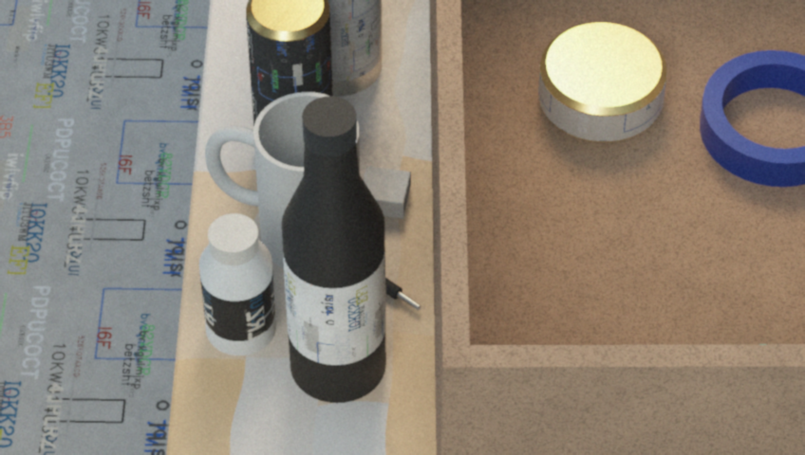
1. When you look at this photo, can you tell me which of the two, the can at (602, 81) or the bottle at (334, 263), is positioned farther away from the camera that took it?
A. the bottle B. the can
B. the can
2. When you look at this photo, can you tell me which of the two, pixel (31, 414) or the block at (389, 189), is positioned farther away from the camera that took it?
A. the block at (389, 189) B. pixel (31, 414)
B. pixel (31, 414)
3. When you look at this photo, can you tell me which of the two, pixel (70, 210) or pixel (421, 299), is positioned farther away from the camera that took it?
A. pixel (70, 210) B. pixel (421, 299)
A. pixel (70, 210)
